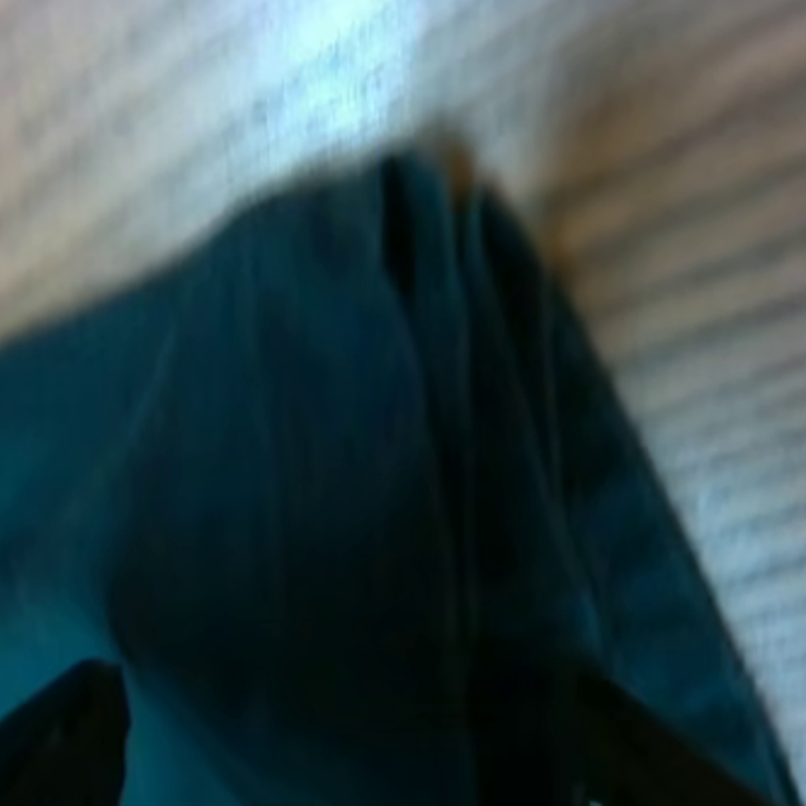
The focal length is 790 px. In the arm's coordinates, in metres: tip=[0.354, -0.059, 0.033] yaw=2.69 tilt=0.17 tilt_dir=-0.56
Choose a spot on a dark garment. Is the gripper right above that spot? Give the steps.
Dark garment: pixel (280, 489)
Where the gripper would land: (368, 541)
Error right in the image ~ -0.015 m
Error up in the image ~ 0.007 m
Image right, in the arm's axes = (cos(yaw), sin(yaw)) = (cos(2.69), sin(2.69)) = (-0.900, 0.436)
Image up, in the arm's axes = (-sin(yaw), cos(yaw)) = (-0.436, -0.900)
Move = error right * image right + error up * image up = -0.015 * (-0.900, 0.436) + 0.007 * (-0.436, -0.900) = (0.010, -0.013) m
Goal = tip + move = (0.354, -0.059) + (0.010, -0.013) = (0.364, -0.072) m
Distance to move = sqrt(0.010**2 + (-0.013)**2) = 0.016 m
Lined up (within 0.02 m)? 0.016 < 0.02, so yes
